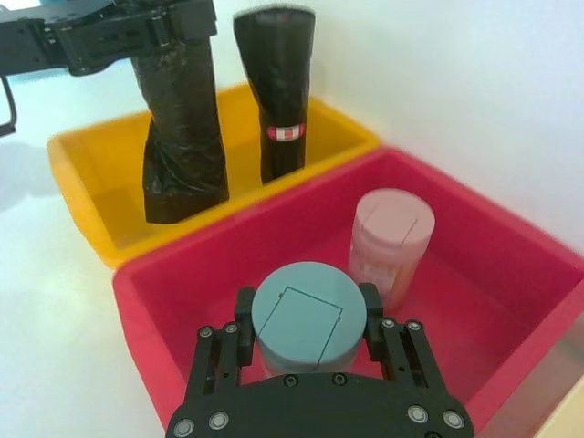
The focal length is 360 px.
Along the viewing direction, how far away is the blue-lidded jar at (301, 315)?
14.6 cm
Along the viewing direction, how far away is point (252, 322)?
14.8 cm
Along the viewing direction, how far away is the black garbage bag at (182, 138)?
23.8 cm
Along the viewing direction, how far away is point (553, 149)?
21.6 cm
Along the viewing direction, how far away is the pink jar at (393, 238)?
21.0 cm
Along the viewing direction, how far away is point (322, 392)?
10.0 cm
